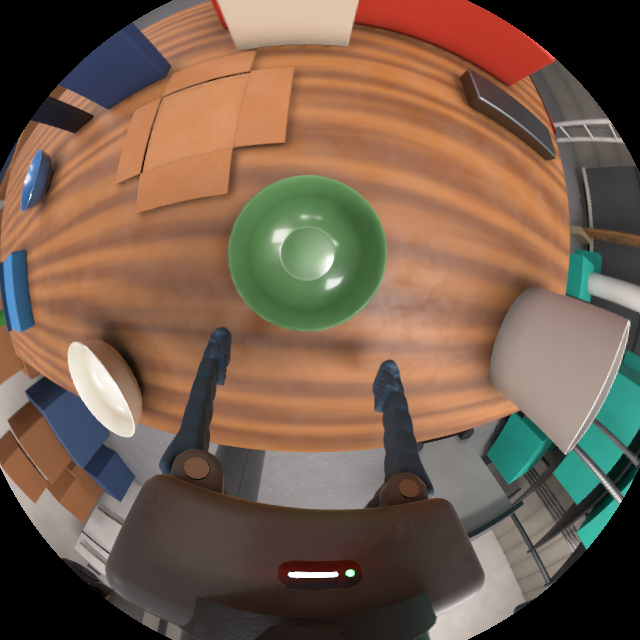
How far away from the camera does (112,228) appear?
155mm

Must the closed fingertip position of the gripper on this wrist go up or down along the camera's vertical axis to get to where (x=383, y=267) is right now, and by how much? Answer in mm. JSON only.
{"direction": "up", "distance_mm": 71}

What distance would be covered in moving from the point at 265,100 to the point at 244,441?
0.410m

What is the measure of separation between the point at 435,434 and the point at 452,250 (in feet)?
0.882

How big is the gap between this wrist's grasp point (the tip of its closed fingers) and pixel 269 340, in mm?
52

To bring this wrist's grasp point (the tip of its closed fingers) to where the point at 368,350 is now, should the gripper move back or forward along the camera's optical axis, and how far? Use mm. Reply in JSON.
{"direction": "forward", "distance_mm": 41}

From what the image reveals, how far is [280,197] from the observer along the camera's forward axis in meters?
0.137

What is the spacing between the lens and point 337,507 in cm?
172.3

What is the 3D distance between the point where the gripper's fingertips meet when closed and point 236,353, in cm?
8.3

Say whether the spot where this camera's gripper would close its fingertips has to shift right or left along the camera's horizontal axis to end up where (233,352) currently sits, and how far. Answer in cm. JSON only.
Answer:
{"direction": "left", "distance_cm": 7.8}

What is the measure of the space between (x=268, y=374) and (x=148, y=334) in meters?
0.159

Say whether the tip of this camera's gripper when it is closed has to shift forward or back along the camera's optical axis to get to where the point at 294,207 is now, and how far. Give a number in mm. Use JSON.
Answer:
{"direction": "back", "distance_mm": 18}

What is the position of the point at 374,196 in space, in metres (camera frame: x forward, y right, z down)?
(0.169, 0.050, -0.114)

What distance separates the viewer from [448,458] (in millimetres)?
1159

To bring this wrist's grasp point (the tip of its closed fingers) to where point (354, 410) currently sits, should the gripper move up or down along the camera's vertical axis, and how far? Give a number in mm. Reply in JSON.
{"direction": "down", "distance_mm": 74}

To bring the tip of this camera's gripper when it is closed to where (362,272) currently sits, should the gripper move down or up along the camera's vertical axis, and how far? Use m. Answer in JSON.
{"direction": "up", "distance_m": 0.072}

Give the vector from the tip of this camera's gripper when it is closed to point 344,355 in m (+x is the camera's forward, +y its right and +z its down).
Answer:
(0.041, 0.037, 0.002)

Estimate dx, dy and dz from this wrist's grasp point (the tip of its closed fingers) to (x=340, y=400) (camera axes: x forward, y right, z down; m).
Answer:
(0.058, 0.036, 0.058)

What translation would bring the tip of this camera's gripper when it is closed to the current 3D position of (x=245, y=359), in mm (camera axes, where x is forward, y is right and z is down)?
(38, -66, 7)

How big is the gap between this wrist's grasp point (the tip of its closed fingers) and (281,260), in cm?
8.9
